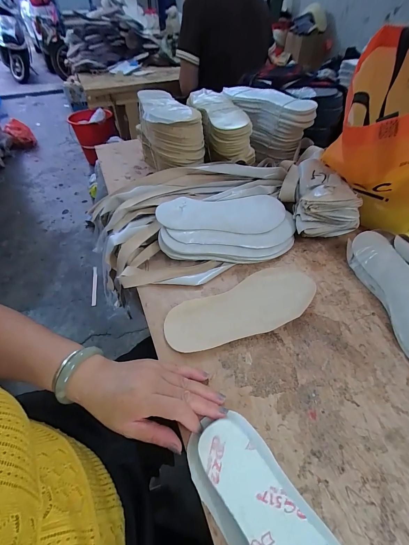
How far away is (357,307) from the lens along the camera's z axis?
1.273ft

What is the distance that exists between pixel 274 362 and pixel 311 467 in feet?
0.365

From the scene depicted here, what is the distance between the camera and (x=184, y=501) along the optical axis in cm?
74.7

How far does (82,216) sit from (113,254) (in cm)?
145.1

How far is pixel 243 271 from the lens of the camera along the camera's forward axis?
1.437 feet

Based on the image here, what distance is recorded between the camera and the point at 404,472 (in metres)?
0.258

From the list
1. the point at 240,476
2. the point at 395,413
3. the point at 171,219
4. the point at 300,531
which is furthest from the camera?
the point at 171,219

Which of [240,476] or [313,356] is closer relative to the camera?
[240,476]

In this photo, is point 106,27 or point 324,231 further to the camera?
point 106,27

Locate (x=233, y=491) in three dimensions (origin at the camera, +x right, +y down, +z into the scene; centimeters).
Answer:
(2.7, 20.0, 23.4)

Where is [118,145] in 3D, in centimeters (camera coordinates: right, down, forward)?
(-26.1, -38.6, 78.2)

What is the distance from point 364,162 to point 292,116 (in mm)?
283

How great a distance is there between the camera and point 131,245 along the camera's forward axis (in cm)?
44.6

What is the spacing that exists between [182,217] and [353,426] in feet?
1.205

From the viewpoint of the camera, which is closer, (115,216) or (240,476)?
(240,476)

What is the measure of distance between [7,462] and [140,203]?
0.408 m

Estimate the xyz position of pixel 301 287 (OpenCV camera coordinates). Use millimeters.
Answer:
(145, 23, 384)

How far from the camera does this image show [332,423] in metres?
0.288

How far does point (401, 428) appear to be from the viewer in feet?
0.933

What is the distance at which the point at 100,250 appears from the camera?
1.971ft

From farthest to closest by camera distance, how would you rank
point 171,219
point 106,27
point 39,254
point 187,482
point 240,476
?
point 106,27 → point 39,254 → point 187,482 → point 171,219 → point 240,476

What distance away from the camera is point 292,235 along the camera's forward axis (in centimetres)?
47.3

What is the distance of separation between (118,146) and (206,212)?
0.506 meters
